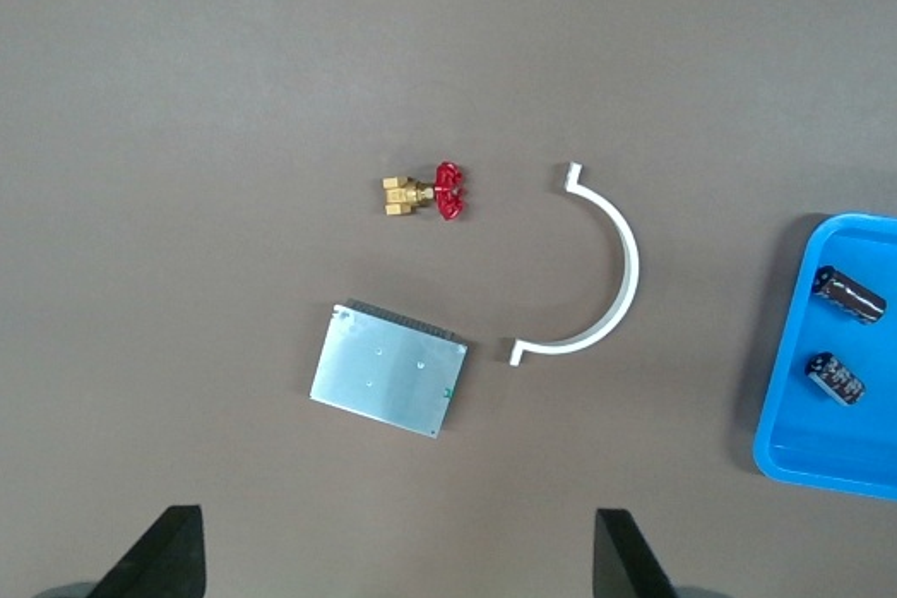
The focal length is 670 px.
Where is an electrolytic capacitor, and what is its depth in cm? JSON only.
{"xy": [832, 285], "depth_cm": 60.0}
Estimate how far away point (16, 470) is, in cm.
71.4
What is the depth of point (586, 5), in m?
0.589
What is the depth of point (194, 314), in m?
0.668
